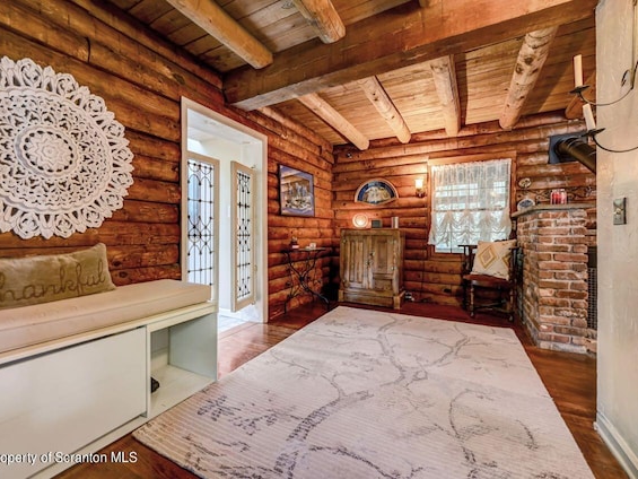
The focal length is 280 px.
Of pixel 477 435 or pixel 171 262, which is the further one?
pixel 171 262

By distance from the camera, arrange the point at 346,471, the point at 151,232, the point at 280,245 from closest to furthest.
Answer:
the point at 346,471, the point at 151,232, the point at 280,245

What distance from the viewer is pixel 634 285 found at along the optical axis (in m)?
1.38

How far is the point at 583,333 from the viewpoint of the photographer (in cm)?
272

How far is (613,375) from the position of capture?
5.07 ft

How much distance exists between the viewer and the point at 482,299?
4.35 meters

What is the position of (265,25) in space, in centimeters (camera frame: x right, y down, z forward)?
(-43, -170, 223)

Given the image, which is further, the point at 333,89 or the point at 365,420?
the point at 333,89

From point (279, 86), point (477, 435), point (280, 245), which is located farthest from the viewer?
point (280, 245)

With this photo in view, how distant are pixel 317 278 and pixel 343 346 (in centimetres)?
216

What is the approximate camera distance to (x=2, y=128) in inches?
56.5

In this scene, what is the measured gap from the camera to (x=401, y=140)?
4.60 metres

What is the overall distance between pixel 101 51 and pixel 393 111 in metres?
3.10

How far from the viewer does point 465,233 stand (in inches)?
175

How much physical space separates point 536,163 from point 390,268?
249 cm

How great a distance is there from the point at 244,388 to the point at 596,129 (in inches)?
98.9

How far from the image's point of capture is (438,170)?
15.2 feet

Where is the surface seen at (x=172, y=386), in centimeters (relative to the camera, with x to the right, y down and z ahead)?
(-102, 102, 189)

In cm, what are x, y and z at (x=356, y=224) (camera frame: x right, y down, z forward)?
(64, -27, 506)

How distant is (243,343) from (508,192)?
4.15 m

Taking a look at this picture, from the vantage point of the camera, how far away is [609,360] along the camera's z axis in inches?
62.8

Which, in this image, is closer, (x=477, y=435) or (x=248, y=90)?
(x=477, y=435)

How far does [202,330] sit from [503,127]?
4.63m
